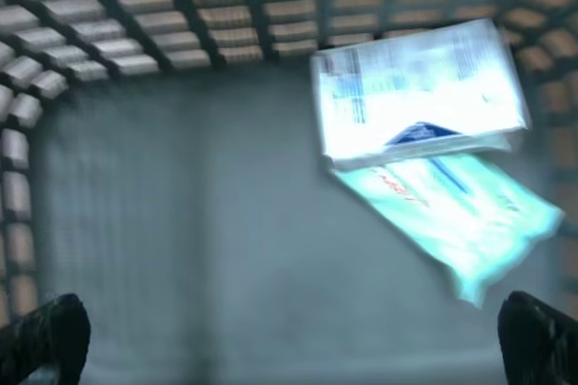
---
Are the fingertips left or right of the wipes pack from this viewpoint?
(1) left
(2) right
(1) left
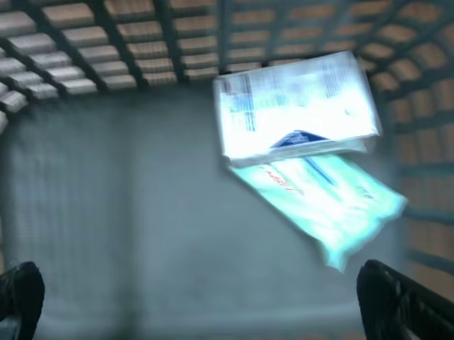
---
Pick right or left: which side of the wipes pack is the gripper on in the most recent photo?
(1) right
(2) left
(2) left
